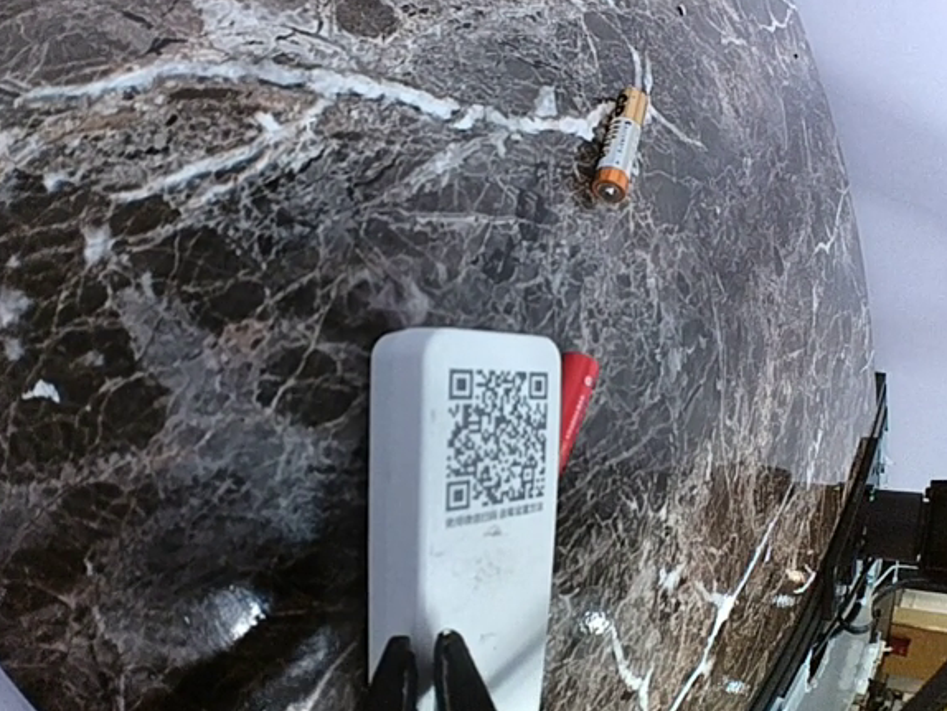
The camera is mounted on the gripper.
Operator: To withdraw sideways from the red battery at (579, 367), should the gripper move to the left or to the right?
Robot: Left
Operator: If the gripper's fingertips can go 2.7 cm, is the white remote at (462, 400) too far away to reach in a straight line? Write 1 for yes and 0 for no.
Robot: 1
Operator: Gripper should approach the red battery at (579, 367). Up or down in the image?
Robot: Up
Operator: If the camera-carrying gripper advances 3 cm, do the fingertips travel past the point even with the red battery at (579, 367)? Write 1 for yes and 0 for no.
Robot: 0
